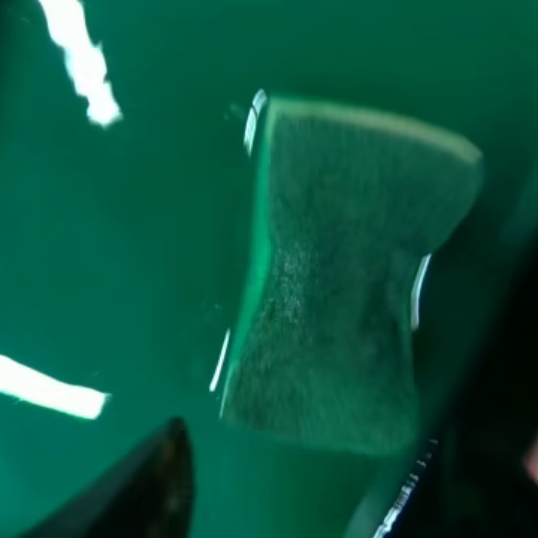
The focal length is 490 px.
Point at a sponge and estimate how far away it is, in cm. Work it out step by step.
Position in the image: (369, 177)
Edge pixels: (320, 447), (378, 113)
Apparent size = √((378 − 320)² + (447 − 113)²) = 339 px
True size ≈ 9.1 cm
Distance = focal length × true size / apparent size = 490 × 9.1 / 339 = 13.2 cm
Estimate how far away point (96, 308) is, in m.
0.151
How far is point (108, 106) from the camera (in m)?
0.137
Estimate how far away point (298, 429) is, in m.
0.134
